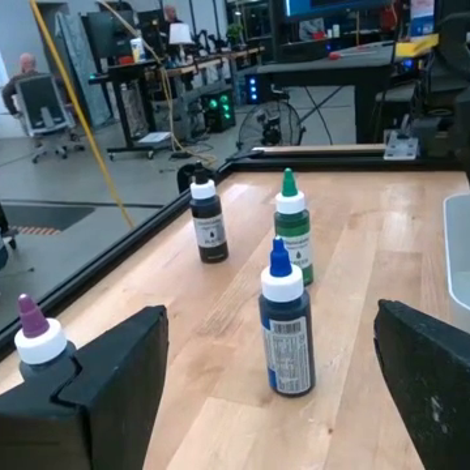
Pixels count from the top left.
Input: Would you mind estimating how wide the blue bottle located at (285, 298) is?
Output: 3.2 cm
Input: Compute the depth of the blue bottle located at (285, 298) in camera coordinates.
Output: 27.3 cm
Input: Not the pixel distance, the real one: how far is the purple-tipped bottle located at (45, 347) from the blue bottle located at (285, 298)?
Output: 15.0 cm
